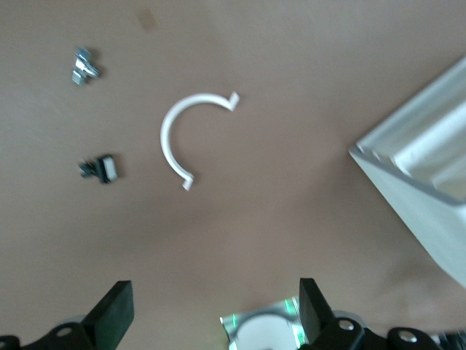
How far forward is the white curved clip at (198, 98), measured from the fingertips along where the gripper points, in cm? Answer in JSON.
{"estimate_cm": 34.9}
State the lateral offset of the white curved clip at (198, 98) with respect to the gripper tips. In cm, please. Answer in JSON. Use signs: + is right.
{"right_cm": -5.5}
